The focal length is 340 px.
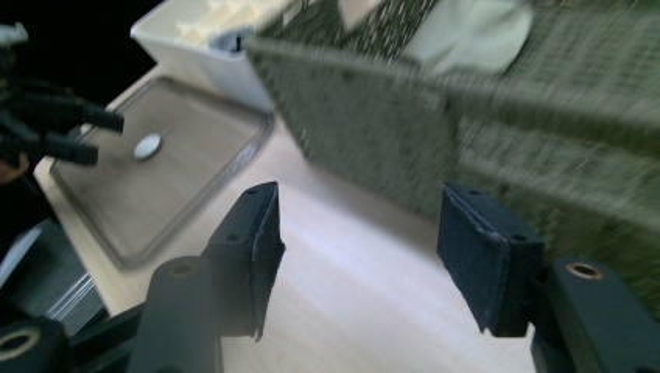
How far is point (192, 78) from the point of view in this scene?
0.440 meters

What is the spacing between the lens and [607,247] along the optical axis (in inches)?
5.49

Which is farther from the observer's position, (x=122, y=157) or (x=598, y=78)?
(x=122, y=157)

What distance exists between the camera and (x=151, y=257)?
0.967 feet

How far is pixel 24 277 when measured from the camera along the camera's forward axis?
1360 mm

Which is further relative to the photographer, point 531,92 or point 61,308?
point 61,308

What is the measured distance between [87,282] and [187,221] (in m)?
1.239

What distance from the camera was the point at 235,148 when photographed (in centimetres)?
34.6

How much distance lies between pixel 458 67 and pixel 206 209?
254 mm

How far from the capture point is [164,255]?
11.51 inches

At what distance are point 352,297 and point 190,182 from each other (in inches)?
8.32

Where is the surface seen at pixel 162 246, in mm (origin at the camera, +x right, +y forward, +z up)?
(-148, 299, -54)

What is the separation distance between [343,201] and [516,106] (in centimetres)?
16.0

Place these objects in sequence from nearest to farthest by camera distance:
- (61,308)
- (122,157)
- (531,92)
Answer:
(531,92) → (122,157) → (61,308)

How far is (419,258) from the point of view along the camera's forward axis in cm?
21.4

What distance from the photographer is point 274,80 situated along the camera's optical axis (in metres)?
0.223

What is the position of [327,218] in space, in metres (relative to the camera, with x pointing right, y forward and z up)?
(-0.001, 0.257, -0.025)

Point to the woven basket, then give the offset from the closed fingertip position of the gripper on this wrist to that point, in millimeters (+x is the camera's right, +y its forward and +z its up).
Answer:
(366,117), offset (12, 73, 44)
